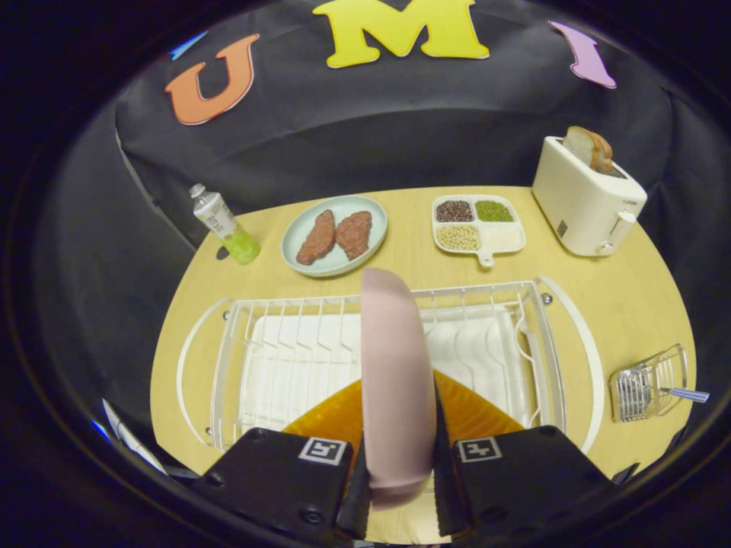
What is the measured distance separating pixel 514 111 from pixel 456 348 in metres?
0.534

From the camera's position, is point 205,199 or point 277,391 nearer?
point 277,391

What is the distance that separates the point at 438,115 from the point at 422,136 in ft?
0.224

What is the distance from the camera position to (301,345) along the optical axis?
327 mm

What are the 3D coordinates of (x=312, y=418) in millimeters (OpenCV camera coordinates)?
(-26, 71, 87)

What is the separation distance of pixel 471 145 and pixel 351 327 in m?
0.480

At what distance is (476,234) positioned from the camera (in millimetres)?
382

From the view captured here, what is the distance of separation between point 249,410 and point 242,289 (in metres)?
0.266

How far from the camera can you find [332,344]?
320mm

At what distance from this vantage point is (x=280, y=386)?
0.295 meters

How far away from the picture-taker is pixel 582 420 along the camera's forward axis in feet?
0.494

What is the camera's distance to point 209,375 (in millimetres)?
336

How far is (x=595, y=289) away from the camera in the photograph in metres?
0.258

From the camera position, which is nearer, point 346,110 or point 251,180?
point 346,110

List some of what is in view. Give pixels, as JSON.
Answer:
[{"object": "small wire basket", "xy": [647, 384]}, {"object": "wooden tabletop", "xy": [641, 304]}, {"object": "spoon", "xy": [687, 394]}, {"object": "white wire dish rack", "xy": [276, 358]}, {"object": "matte pink plate", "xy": [392, 380]}]

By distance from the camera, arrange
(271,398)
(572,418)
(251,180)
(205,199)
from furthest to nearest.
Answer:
(251,180) → (205,199) → (271,398) → (572,418)

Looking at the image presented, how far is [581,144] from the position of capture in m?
0.221

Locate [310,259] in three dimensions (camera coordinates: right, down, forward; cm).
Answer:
(-9.9, -3.0, 42.9)
